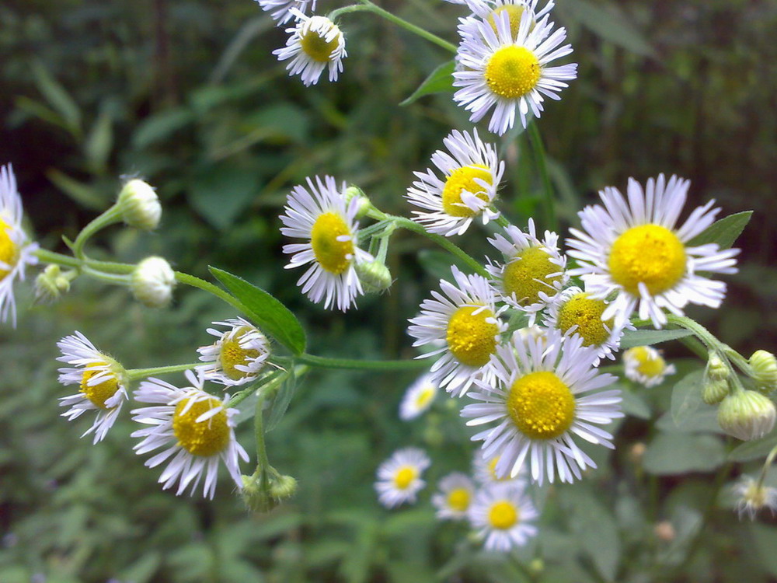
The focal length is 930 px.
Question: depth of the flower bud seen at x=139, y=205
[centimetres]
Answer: Approximately 10.1 centimeters

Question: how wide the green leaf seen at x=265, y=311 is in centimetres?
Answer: Approximately 0.4 centimeters

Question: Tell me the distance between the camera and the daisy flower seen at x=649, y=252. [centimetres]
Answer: Approximately 9.1 centimeters

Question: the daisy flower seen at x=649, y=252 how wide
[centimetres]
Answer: Approximately 1.6 centimeters

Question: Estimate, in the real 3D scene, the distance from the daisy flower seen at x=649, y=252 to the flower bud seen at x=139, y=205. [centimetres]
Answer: Approximately 5.4 centimeters

